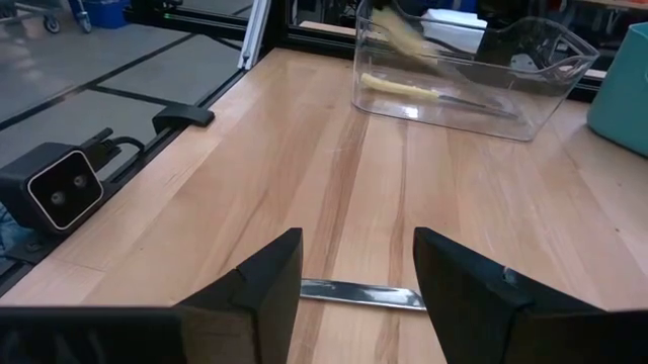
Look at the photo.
| the point at x=249, y=203 depth from viewpoint | 26.2 centimeters |
| the point at x=247, y=192 observed depth | 27.2 centimeters |
| excess range of the point at x=569, y=85 relative to the point at x=592, y=290 | 10.1 centimeters |
| camera depth of the point at x=337, y=103 | 41.1 centimeters |
| closer one (the point at x=279, y=184, the point at x=384, y=71) | the point at x=279, y=184 |
